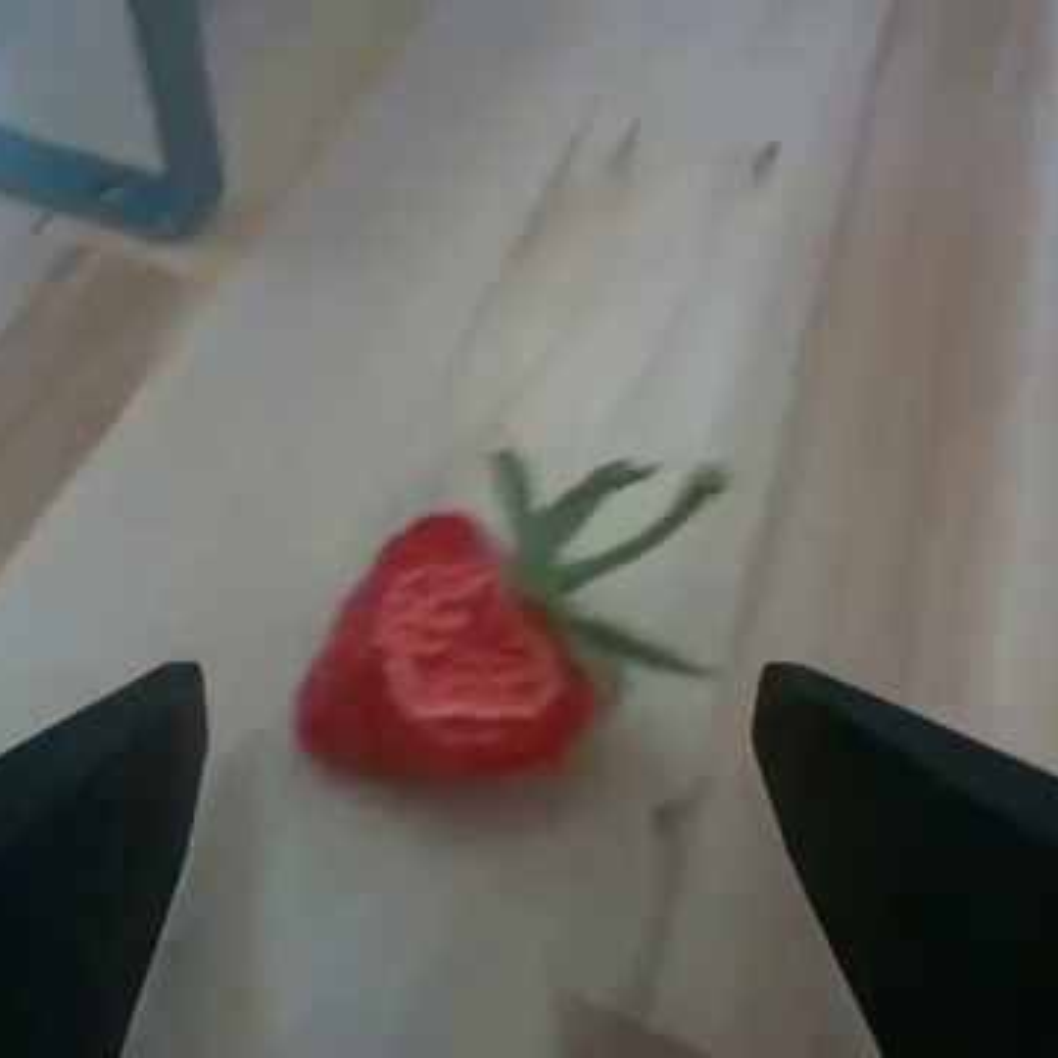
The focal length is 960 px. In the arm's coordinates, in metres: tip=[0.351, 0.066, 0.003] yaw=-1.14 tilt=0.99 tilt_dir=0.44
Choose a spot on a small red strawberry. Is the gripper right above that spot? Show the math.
Small red strawberry: pixel (451, 653)
Going straight down, the gripper lands at: (499, 704)
Offset right in the picture ≈ -0.006 m
Offset up in the picture ≈ 0.004 m
Picture right, in the arm's axes = (cos(yaw), sin(yaw)) = (cos(-1.14), sin(-1.14)) = (0.418, -0.909)
Picture up, in the arm's axes = (-sin(yaw), cos(yaw)) = (0.909, 0.418)
Move = offset right * picture right + offset up * picture up = -0.006 * (0.418, -0.909) + 0.004 * (0.909, 0.418) = (0.001, 0.007) m
Target = tip + move = (0.351, 0.066) + (0.001, 0.007) = (0.352, 0.073) m
Length of the move = sqrt(0.001^2 + 0.007^2) = 0.007 m
Lined up (within 0.02 m)? 0.007 < 0.02, so yes
